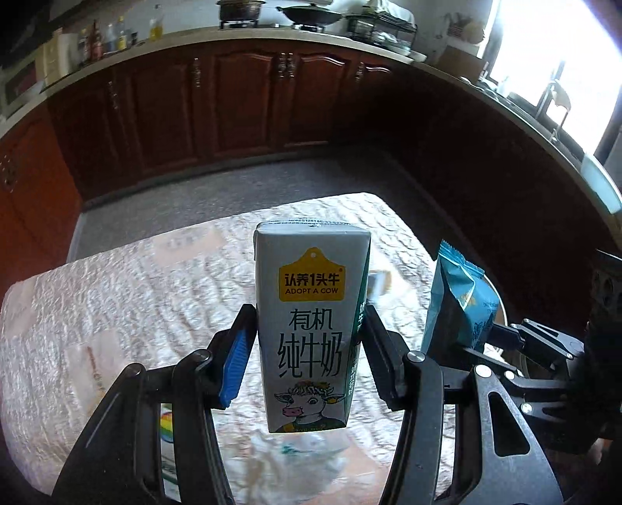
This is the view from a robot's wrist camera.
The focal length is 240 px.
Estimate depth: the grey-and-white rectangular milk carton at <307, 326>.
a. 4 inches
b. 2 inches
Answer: a
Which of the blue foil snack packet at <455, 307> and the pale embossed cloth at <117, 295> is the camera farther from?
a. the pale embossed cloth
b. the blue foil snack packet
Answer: a
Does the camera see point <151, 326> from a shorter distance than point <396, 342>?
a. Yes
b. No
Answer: b
